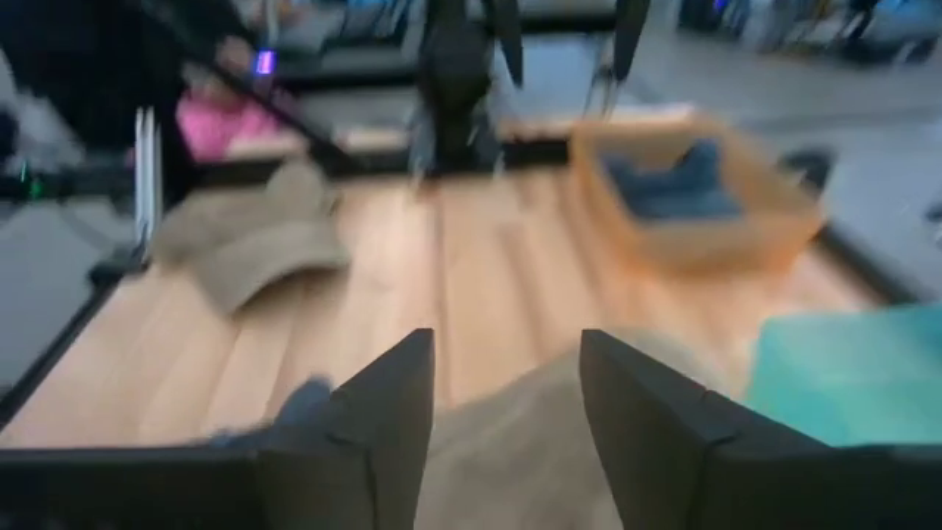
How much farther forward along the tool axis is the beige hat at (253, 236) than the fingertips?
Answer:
13.4 in
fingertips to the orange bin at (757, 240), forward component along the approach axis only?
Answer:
11.6 in
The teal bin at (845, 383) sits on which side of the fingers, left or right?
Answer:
right
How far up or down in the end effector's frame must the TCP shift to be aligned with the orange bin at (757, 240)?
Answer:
down by 2.6 in
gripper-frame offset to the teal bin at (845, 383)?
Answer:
right by 10.6 in; down by 5.9 in; forward by 8.0 in
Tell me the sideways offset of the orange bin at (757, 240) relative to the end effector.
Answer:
right by 9.3 in
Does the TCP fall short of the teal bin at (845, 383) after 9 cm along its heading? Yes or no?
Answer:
yes
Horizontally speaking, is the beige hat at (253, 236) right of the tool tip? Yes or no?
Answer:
no
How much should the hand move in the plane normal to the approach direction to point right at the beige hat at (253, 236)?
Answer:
left by 8.6 in; down by 3.0 in
